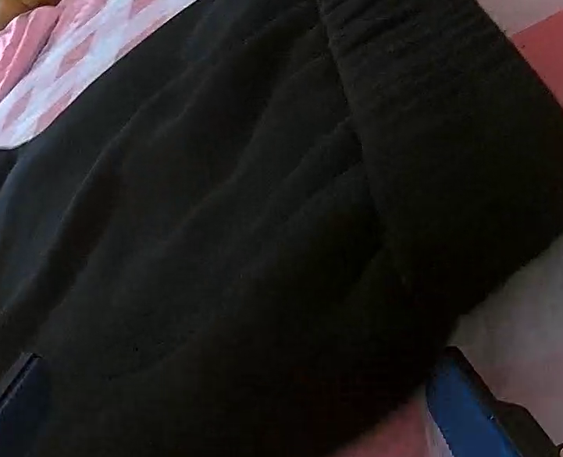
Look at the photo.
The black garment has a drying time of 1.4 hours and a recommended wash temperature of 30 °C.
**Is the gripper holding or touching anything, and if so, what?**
Possibly touching the black garment; no clear grip is visible

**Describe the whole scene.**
A black fabric garment with a wide gathered band fills most of the view. It lies on a pink and white checked cloth. Parts of dark blue and black gripper fingers show at the bottom left and bottom right edges.

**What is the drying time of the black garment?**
1.4 hours

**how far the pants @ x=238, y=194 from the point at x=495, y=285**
3.6 inches.

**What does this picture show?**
A close view of a black garment with a gathered band, lying on pink and white checked fabric, with gripper fingers at the lower edges.

